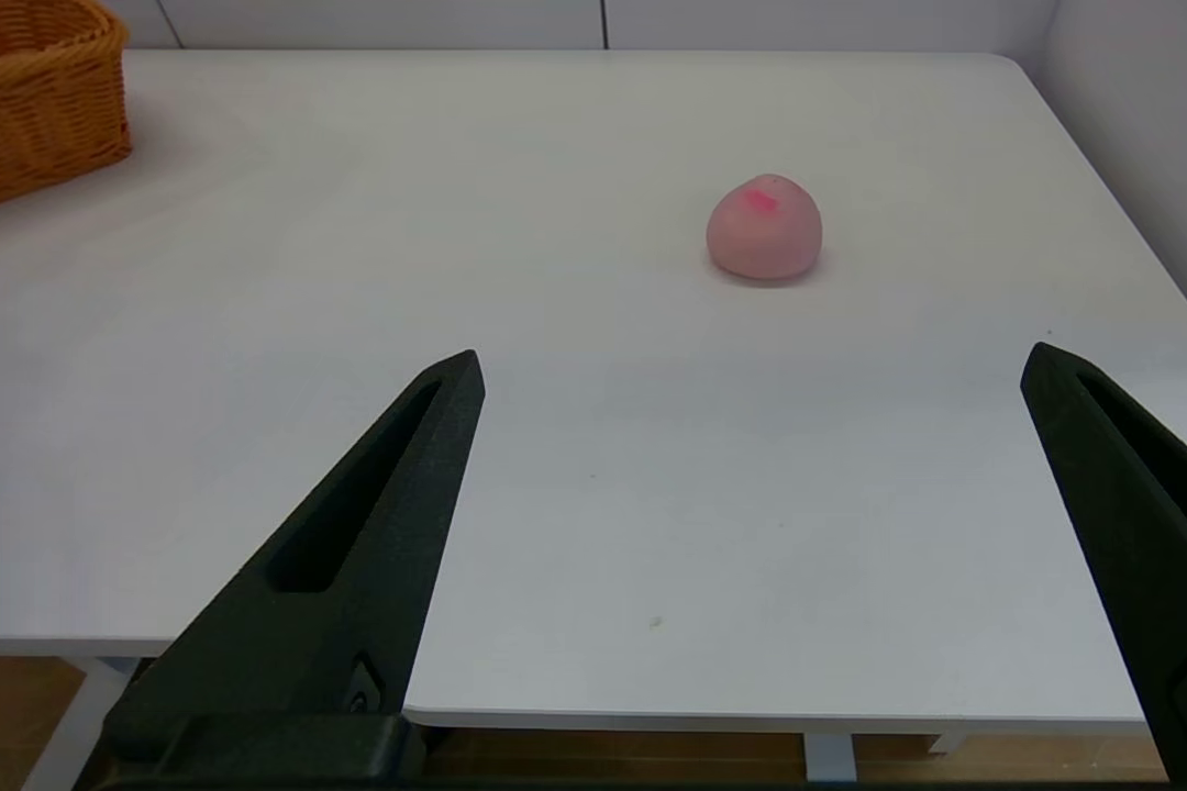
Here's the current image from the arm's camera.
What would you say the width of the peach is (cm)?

Somewhere near 6.2cm.

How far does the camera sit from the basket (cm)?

That's 43.6cm.

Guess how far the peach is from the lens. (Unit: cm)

Looks like 36.9cm.

